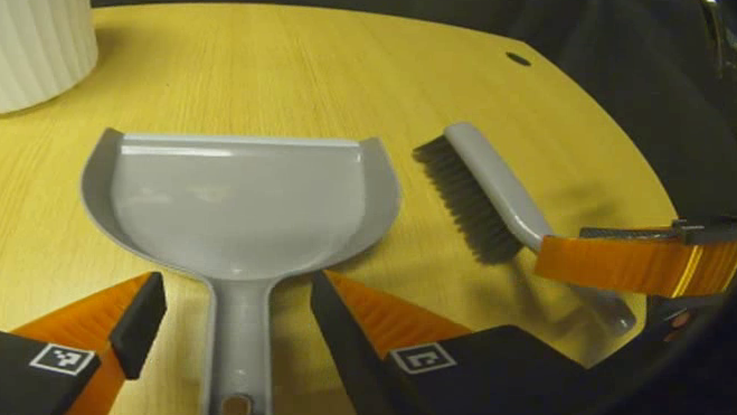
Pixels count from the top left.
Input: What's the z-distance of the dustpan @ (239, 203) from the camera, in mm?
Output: approx. 237 mm
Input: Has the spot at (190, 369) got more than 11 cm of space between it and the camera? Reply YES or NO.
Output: YES
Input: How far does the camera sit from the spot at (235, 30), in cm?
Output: approx. 41.9 cm
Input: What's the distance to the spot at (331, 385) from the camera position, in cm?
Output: approx. 18.3 cm
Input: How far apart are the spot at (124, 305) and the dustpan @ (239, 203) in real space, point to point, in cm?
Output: approx. 14.0 cm
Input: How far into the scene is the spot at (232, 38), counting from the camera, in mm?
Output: approx. 400 mm
